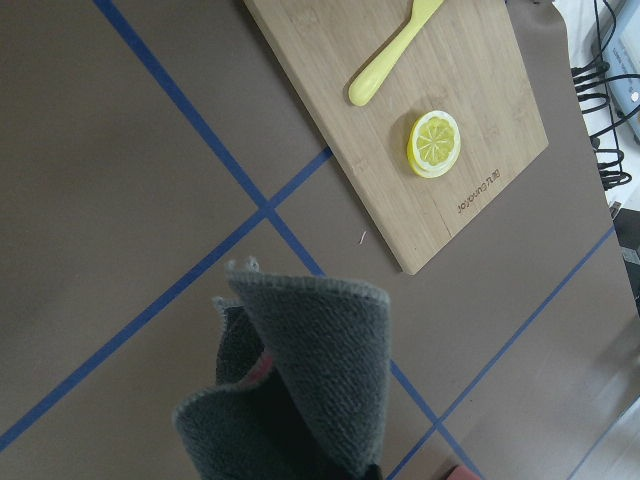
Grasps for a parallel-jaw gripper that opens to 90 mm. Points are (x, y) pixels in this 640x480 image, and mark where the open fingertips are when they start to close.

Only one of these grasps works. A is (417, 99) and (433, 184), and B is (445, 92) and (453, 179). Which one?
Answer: A

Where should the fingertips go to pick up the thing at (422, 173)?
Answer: [[420, 186], [435, 100]]

